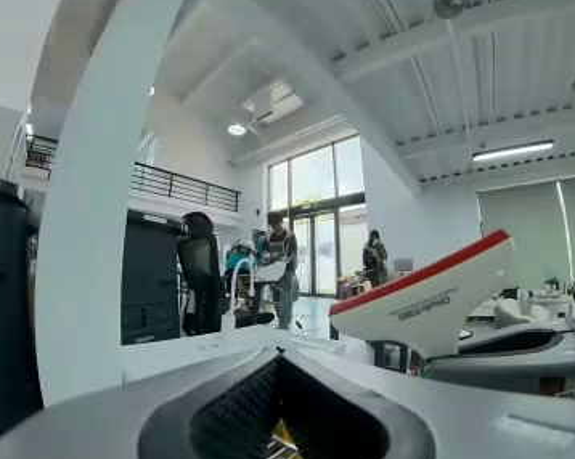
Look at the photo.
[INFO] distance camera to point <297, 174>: 6.92 m
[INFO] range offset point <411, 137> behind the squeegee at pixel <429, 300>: 2.97 m
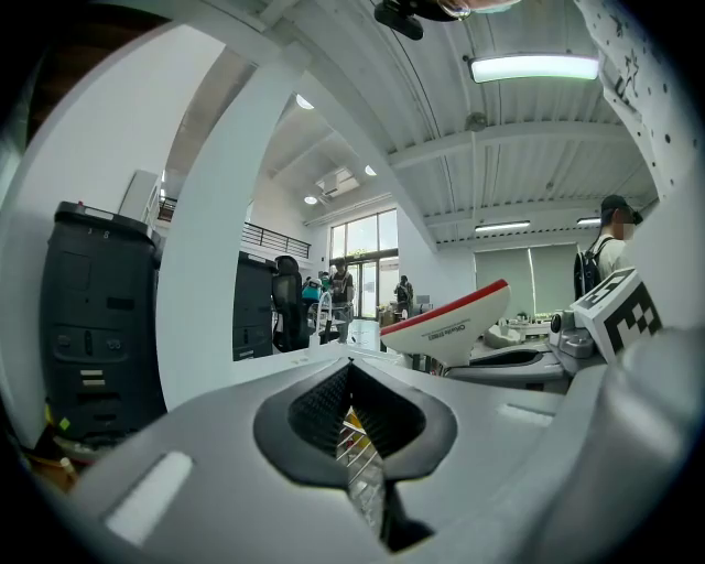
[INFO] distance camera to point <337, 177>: 5.25 m
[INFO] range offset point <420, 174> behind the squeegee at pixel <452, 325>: 1.95 m
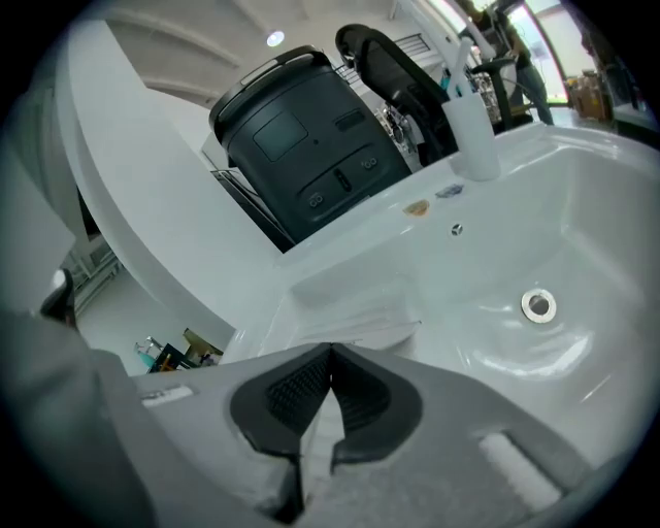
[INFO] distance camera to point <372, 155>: 0.47 m
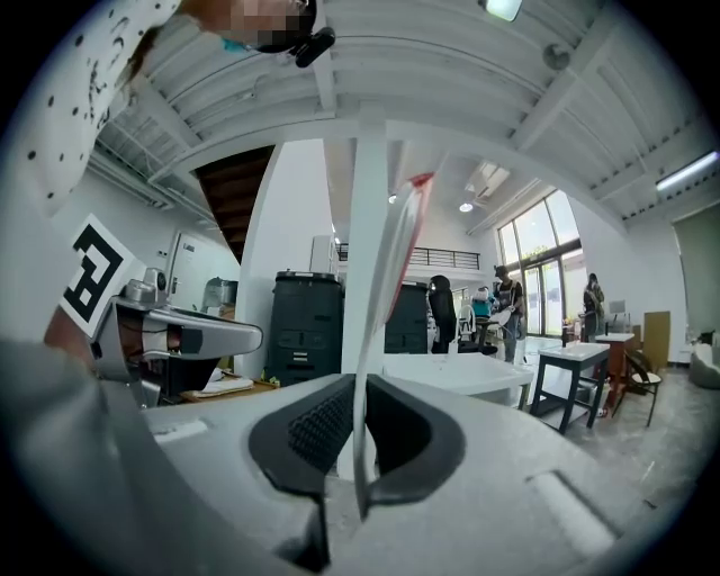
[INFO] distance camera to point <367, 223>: 0.89 m
